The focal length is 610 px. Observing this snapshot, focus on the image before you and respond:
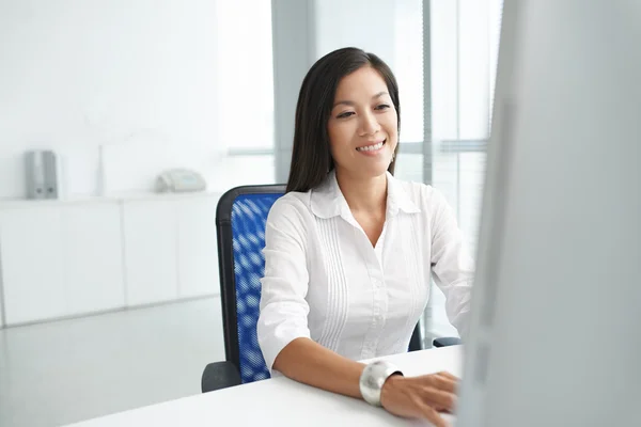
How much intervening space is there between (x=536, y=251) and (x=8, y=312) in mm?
4439

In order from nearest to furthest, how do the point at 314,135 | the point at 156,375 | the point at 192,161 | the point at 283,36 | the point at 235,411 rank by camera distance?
the point at 235,411 → the point at 314,135 → the point at 156,375 → the point at 283,36 → the point at 192,161

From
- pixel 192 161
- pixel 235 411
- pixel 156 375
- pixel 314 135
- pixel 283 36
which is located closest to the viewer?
pixel 235 411

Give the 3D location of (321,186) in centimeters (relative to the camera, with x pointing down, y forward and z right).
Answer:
(-7, 154, 0)

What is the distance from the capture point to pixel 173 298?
4691 millimetres

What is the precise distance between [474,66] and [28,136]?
3428 mm

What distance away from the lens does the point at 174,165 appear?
17.4 feet

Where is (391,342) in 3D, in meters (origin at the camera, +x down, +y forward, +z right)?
(0.31, 1.45, 0.17)

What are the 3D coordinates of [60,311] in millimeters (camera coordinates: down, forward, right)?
(678, 4238, -1805)

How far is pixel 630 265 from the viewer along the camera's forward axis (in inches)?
9.1

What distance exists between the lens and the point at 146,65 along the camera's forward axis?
5129mm

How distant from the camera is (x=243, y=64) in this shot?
5.64 m

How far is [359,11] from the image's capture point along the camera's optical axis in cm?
363

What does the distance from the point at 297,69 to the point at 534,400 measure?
417 centimetres

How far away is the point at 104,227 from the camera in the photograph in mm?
4344

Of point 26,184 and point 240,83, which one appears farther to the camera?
point 240,83

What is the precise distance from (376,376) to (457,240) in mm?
675

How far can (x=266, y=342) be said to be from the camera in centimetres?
114

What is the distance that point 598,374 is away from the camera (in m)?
0.24

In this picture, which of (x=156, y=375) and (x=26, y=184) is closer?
(x=156, y=375)

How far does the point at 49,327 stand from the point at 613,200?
14.4ft

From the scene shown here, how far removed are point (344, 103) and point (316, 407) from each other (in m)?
0.78

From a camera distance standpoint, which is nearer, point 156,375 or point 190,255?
point 156,375
